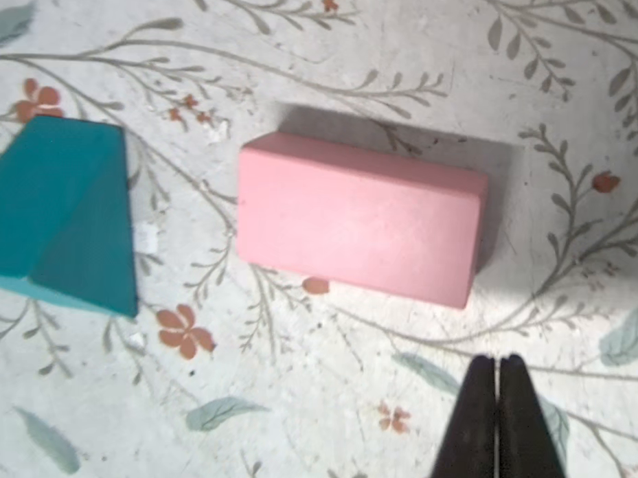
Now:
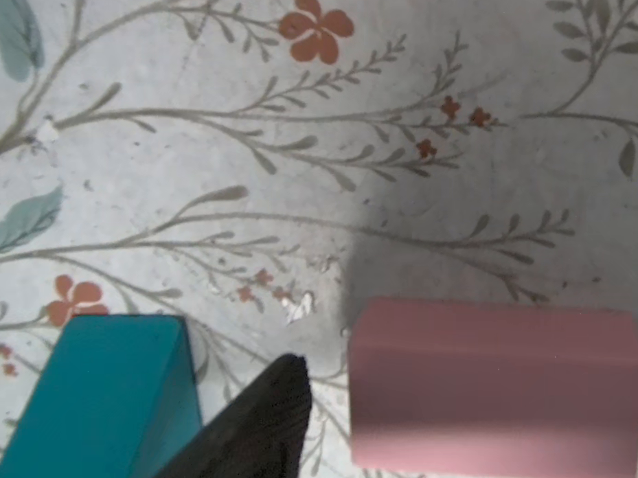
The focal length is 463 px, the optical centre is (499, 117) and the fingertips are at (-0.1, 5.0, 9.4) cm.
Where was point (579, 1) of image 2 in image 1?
out of view
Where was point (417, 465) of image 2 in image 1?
[290, 262]
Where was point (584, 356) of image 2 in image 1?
[430, 187]
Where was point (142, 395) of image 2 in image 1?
[79, 179]
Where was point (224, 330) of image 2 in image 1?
[155, 144]
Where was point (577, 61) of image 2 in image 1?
out of view
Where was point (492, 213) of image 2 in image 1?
[380, 68]
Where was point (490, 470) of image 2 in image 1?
[346, 276]
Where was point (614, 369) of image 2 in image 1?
[456, 204]
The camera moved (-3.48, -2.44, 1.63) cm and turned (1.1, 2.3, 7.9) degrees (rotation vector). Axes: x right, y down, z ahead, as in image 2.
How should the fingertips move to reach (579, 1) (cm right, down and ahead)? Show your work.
Same point in image 1: out of view, so can't triangulate
Depth by eye ≈ 9.1 cm
Right of the camera = (x − centre x) × depth / focal length = (579 − 499) × 9.1 / 463 = 1.6 cm
Down from the camera = (y − centre y) × depth / focal length = (1 − 117) × 9.1 / 463 = -2.3 cm
Offset = (right, down, depth) − fingertips = (1.6, -2.3, 9.1) − (-0.1, 5.0, 9.4) = (1.7, -7.3, -0.3) cm
Between the fingers? no
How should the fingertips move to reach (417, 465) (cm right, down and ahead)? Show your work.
Same point in image 1: (290, 262)
Lens distortion: small
With the camera's turn undone = (290, 262) rotated by (-1.1, -2.3, -7.9) degrees = (289, 304)
Disparity in y = 304 − 465 = -161 px
Pixels from centre = 304 − 117 = 187 px
Depth = (focal length × move down − pixels from centre × move ahead) / disparity = (463 × (-2.44) − 187 × 1.63) / (-161) = (-1129.72 − 304.81) / (-161) = -1434.53 / (-161) = 8.9 cm
Right of the camera ≈ -1.6 cm
Down from the camera ≈ 6.3 cm
Offset = (right, down, depth) − fingertips = (-1.6, 6.3, 8.9) − (-0.1, 5.0, 9.4) = (-1.5, 1.3, -0.5) cm
Between the fingers? yes
